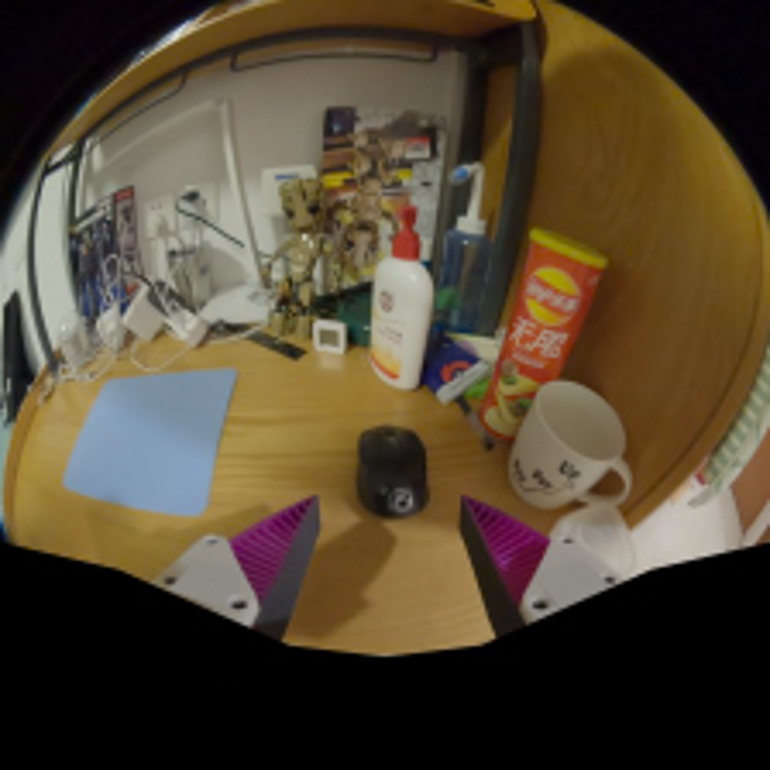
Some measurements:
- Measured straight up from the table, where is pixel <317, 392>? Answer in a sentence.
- Its height is 0.0 cm.
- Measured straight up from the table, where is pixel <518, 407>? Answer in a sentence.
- Its height is 5.2 cm.
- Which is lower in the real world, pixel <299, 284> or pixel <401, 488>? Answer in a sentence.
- It's pixel <401, 488>.
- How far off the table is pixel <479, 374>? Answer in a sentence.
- Its height is 3.1 cm.
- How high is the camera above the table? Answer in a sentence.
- It's 23.7 cm up.
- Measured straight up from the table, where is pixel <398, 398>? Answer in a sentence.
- Its height is 0.0 cm.
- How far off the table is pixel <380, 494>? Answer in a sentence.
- Its height is 3.0 cm.
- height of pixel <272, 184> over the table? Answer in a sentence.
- It's 22.5 cm up.
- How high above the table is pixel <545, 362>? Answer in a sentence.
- It's 10.9 cm up.
